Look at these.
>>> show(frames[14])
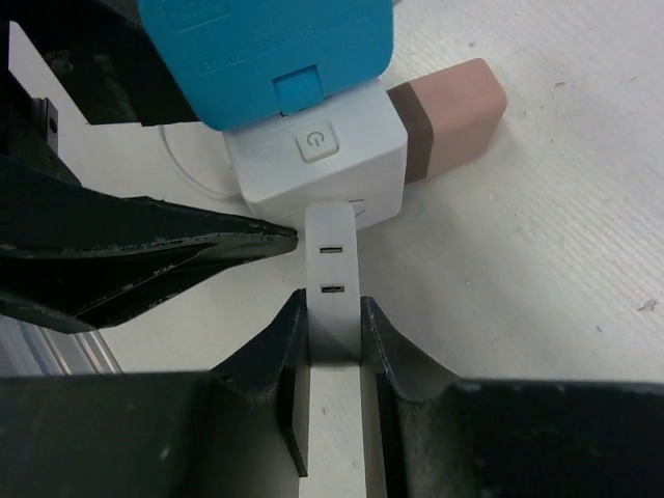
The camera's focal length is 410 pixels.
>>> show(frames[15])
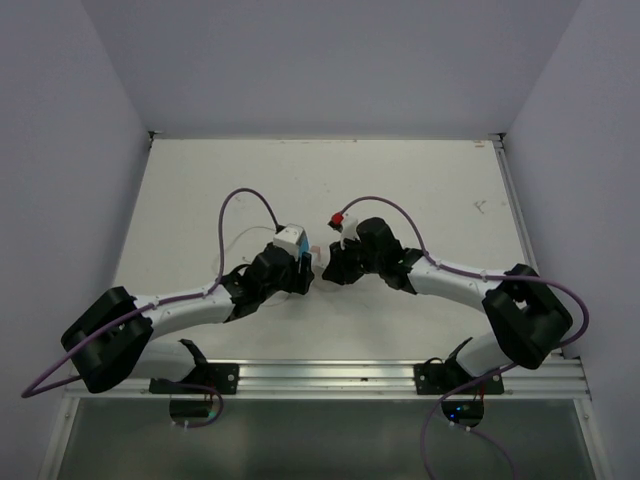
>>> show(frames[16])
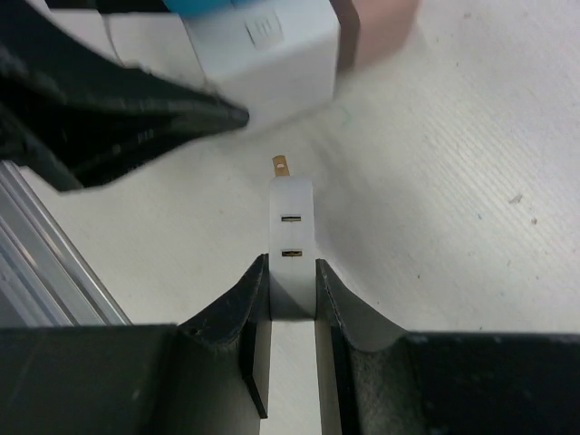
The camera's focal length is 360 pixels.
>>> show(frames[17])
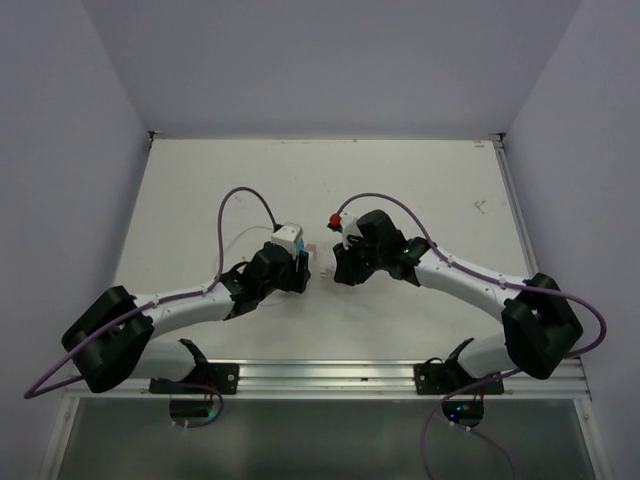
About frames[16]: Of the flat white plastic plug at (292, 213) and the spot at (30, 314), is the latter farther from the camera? Yes
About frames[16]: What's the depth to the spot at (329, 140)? Estimated at 21.6 centimeters.
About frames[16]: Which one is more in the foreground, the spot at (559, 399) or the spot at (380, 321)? It's the spot at (559, 399).
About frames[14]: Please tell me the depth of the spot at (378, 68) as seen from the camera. Its depth is about 13.0 centimeters.
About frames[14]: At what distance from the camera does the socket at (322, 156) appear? I'd estimate 13.3 centimeters.
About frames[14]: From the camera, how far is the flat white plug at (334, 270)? 13.1 centimeters from the camera.
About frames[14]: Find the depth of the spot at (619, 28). 16.8 centimeters, roughly.
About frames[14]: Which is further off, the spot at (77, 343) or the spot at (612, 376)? The farther one is the spot at (77, 343).
